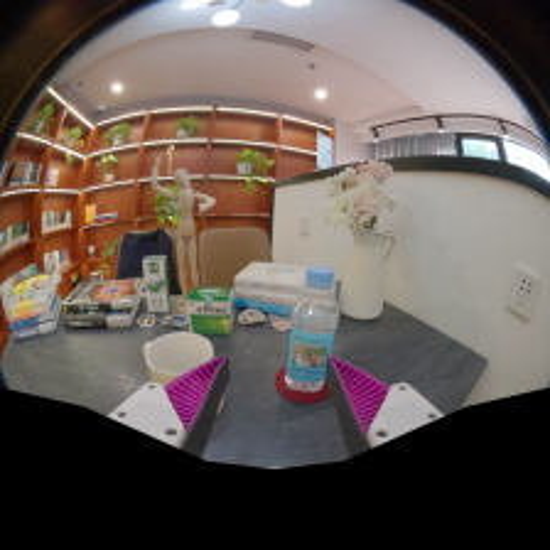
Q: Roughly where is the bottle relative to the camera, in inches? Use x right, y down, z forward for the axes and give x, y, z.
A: [1.7, 1.8, 9.0]
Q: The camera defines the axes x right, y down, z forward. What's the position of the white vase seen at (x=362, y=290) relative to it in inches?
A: [7.7, 1.5, 18.2]
